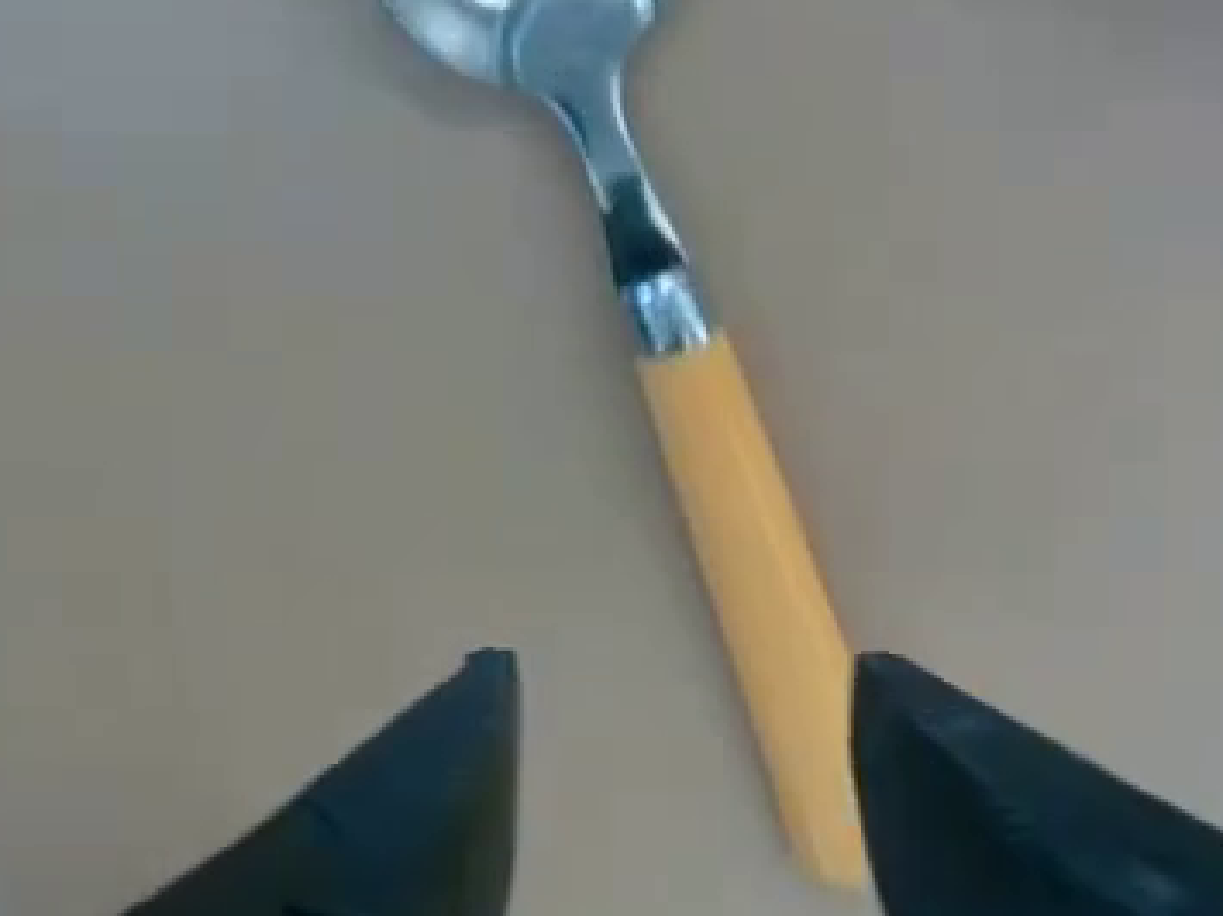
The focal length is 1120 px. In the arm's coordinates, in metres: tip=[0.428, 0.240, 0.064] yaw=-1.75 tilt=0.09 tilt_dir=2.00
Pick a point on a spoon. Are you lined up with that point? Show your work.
Spoon: pixel (666, 359)
Where the gripper would land: (708, 480)
Error right in the picture ~ -0.007 m
Error up in the picture ~ 0.018 m
Picture right, in the arm's axes = (cos(yaw), sin(yaw)) = (cos(-1.75), sin(-1.75)) = (-0.178, -0.984)
Picture up, in the arm's axes = (-sin(yaw), cos(yaw)) = (0.984, -0.178)
Move = error right * picture right + error up * picture up = -0.007 * (-0.178, -0.984) + 0.018 * (0.984, -0.178) = (0.019, 0.004) m
Target = tip + move = (0.428, 0.240) + (0.019, 0.004) = (0.447, 0.244) m
Length of the move = sqrt(0.019**2 + 0.004**2) = 0.019 m
Lined up (within 0.02 m)? 0.019 < 0.02, so yes
